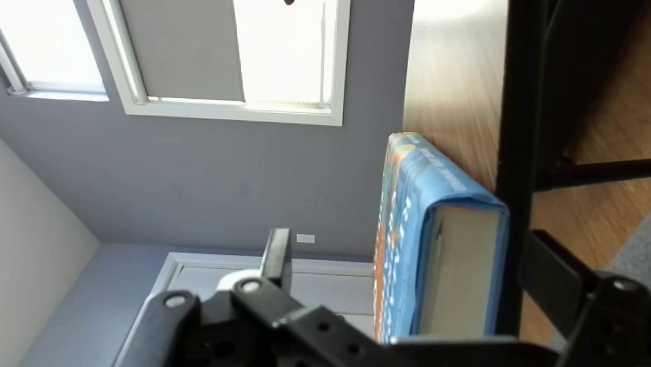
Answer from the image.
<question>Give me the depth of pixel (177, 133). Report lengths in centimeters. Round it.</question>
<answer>233 cm from the camera.</answer>
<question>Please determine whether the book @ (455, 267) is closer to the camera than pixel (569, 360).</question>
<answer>nope</answer>
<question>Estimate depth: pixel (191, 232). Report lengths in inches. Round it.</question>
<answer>Roughly 113 in from the viewpoint.</answer>
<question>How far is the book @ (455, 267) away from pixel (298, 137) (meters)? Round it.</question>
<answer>2.18 m</answer>
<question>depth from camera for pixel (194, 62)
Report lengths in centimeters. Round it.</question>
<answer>It's about 209 cm away.</answer>
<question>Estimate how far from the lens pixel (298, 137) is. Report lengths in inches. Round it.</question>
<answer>It's 92 in away.</answer>
